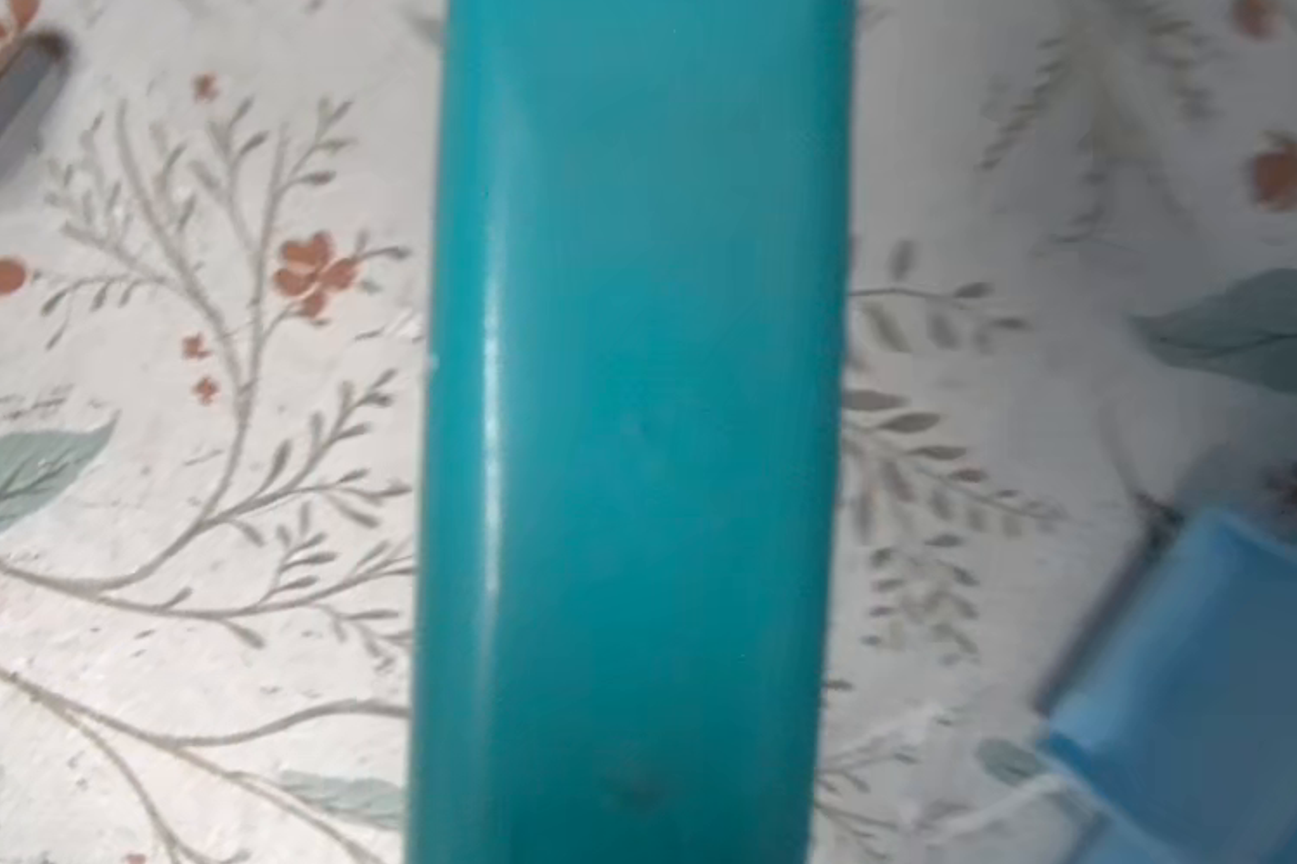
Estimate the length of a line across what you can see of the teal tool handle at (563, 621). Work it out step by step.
Real size: about 2.7 cm
Opposite edges: (417, 614), (823, 636)
Apparent size = sqrt((823 - 417)^2 + (636 - 614)^2) = 407 px
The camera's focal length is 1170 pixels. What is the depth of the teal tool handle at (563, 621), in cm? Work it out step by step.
Depth = focal length * real size / apparent size = 1170 * 2.7 / 407 = 7.8 cm
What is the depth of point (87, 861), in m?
0.197
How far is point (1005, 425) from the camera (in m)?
0.195
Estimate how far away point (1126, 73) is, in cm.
19.1
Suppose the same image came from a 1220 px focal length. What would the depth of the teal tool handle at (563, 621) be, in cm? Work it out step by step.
Depth = focal length * real size / apparent size = 1220 * 2.7 / 407 = 8.1 cm
